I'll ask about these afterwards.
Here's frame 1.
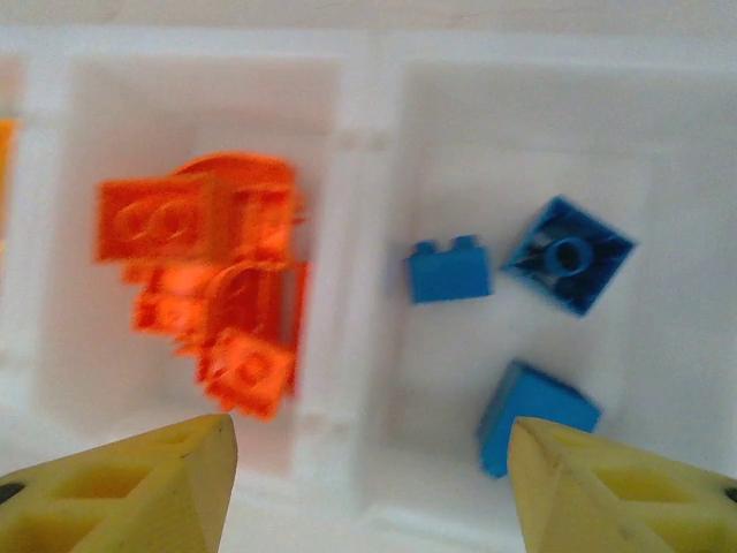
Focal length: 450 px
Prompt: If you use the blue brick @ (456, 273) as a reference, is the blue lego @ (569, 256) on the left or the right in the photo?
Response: Right.

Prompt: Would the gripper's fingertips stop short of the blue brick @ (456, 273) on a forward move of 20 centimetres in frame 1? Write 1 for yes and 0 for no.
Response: 0

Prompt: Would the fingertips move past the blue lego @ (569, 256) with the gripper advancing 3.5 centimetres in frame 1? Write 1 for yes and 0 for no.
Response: 0

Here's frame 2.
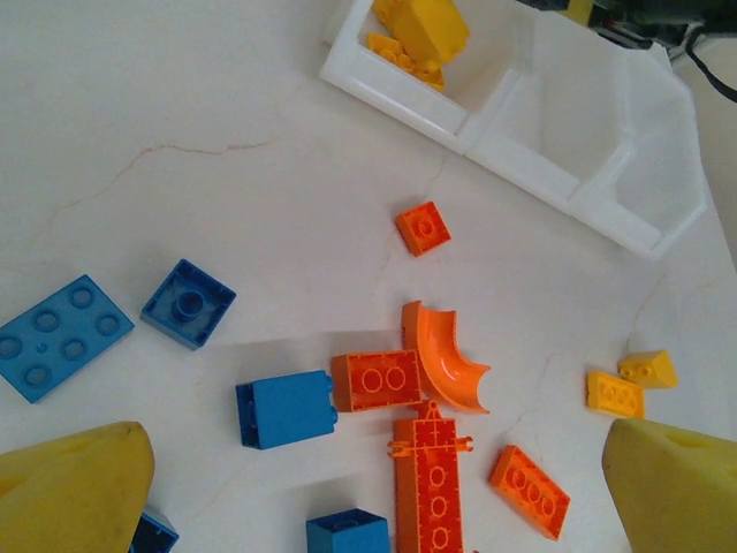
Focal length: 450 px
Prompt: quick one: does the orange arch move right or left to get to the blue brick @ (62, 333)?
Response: Left.

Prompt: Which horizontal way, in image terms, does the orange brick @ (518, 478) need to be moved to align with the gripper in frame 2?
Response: Left.

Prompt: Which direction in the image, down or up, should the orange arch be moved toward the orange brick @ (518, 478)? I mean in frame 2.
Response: Down.

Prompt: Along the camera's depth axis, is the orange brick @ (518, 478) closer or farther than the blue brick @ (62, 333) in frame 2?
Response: Farther.

